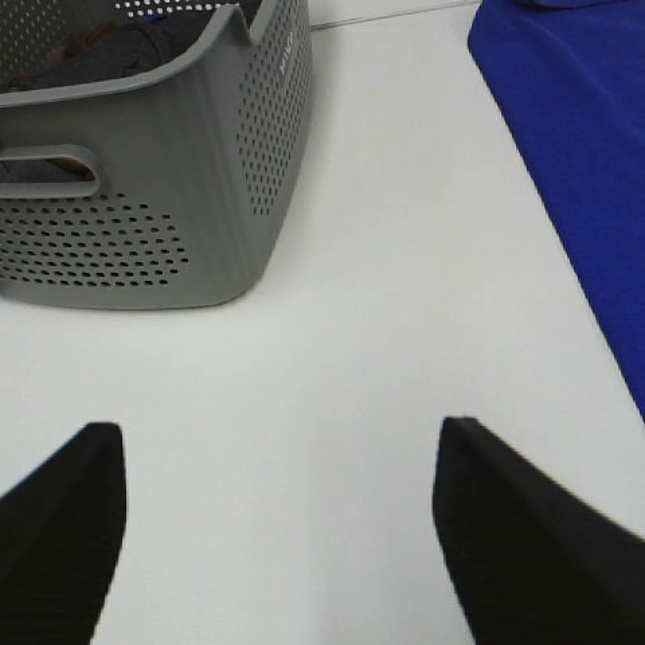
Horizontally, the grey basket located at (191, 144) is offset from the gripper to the left.
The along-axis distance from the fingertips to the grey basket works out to 26.1 centimetres.
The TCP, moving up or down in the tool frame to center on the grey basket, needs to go 2.1 centimetres up.
